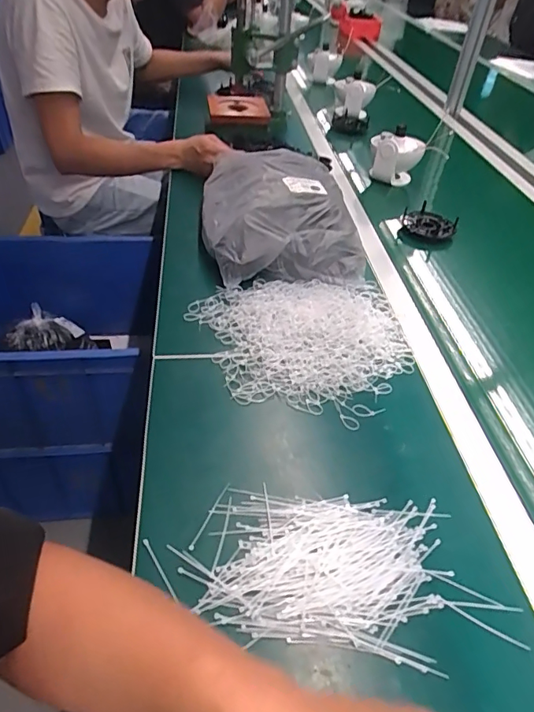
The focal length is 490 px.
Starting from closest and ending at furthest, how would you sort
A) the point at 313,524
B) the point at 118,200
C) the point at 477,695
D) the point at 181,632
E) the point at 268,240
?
the point at 181,632 < the point at 477,695 < the point at 313,524 < the point at 268,240 < the point at 118,200

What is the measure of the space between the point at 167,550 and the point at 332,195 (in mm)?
657

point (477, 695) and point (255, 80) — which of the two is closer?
point (477, 695)

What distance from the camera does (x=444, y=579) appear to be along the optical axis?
1.436ft

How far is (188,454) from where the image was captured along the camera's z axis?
52.1cm

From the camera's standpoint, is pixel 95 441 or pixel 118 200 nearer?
pixel 95 441

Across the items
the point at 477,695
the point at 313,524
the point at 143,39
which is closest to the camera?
the point at 477,695

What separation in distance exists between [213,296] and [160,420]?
0.247m

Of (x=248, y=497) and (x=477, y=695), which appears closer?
(x=477, y=695)

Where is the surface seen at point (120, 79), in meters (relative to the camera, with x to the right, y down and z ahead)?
(-0.384, -0.723, 1.268)

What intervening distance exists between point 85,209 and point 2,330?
0.384 metres

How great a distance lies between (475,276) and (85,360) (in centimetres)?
69.9

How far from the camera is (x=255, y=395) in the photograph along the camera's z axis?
1.943 ft

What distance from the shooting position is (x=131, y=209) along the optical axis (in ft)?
4.276

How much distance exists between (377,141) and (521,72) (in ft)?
4.538

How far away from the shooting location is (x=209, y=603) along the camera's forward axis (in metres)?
0.410

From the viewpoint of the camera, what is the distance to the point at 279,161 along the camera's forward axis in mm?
916

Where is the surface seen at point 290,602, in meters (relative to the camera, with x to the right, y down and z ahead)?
(0.020, 0.208, 0.410)

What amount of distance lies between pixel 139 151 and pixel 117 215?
322mm

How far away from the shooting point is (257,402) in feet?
1.929

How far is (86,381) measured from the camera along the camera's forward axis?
0.928 m

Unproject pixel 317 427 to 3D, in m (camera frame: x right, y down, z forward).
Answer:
(0.059, 0.083, 0.563)

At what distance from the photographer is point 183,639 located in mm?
300
